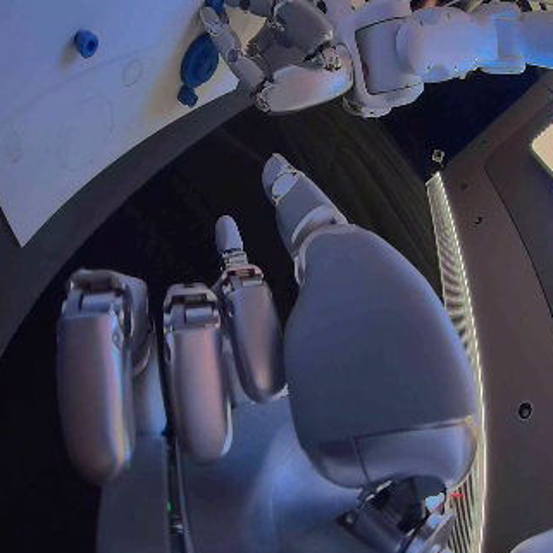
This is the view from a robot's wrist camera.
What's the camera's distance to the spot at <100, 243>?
~27.7 cm
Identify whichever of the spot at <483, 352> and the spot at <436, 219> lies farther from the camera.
The spot at <436, 219>
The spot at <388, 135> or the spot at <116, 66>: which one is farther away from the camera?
The spot at <388, 135>
